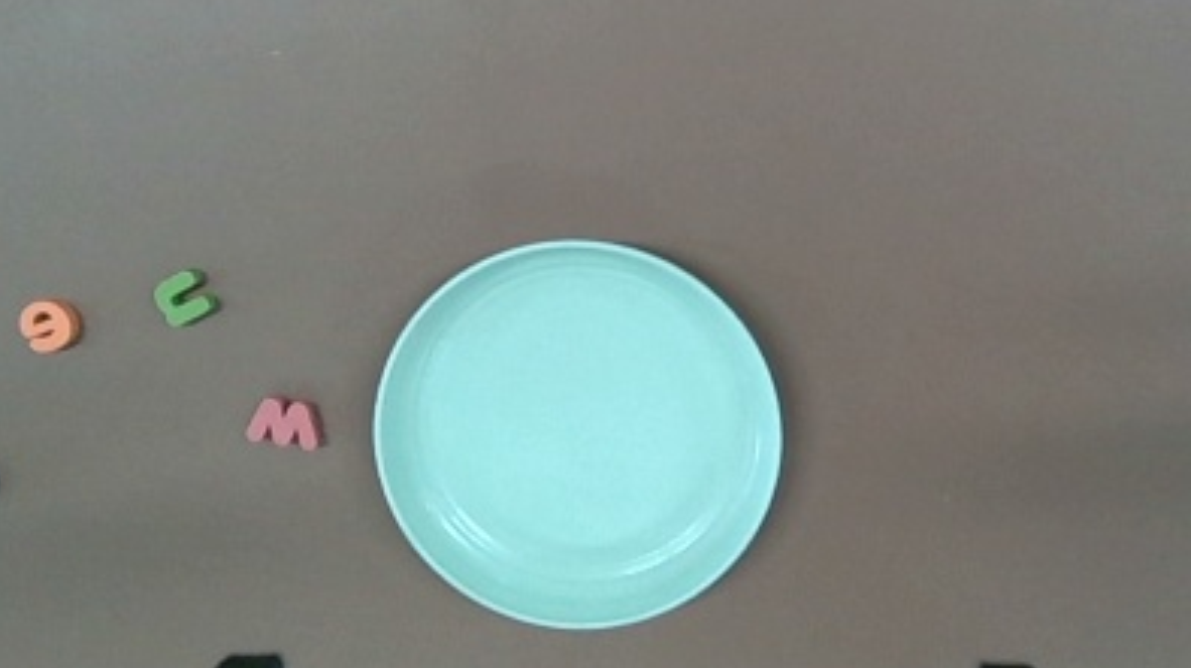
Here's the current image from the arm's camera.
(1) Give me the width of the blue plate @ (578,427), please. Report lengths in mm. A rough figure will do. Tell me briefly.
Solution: The breadth of the blue plate @ (578,427) is about 198 millimeters.
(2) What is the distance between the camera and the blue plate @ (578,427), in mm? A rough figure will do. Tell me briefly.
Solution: The depth at the blue plate @ (578,427) is 588 millimeters.
